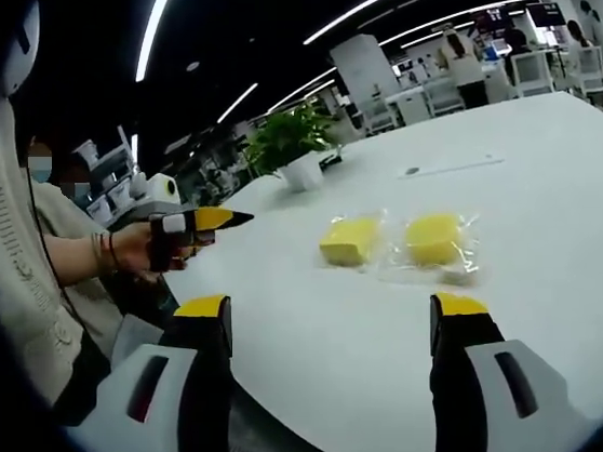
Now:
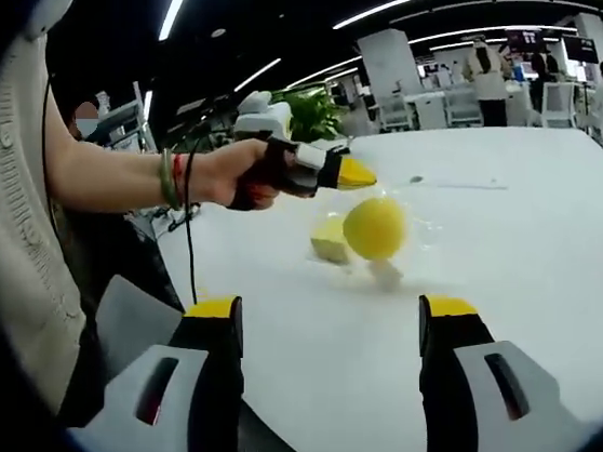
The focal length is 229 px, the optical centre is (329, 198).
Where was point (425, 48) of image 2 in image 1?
[396, 47]
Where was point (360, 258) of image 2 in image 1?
[372, 257]
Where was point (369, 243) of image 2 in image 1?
moved
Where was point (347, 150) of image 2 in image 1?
[338, 159]
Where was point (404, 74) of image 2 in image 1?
[380, 76]
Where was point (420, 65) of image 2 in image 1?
[395, 65]
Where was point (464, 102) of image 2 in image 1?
[443, 91]
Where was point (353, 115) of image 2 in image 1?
[338, 126]
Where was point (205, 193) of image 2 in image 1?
moved
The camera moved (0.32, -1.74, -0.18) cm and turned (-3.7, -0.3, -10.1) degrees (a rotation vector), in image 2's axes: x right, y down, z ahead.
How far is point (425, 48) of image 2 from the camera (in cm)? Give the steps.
In image 1: (396, 47)
Lens distortion: too large to triangulate
Estimated depth ≈ 464.8 cm
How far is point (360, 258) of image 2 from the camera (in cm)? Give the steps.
In image 1: (372, 257)
Lens distortion: small
Without the rotation = (372, 257) rotated by (3.7, 0.3, 10.1) degrees = (363, 248)
Parallax in y = 248 - 258 = -10 px
Pixels from centre = 248 - 198 = 50 px
Depth = (focal length × move down - pixels from centre × move ahead) / parallax = (229 × (-1.74) - 50 × (-0.18)) / (-10) = (-398.46 - (-9)) / (-10) = -389.46 / (-10) = 38.9 cm
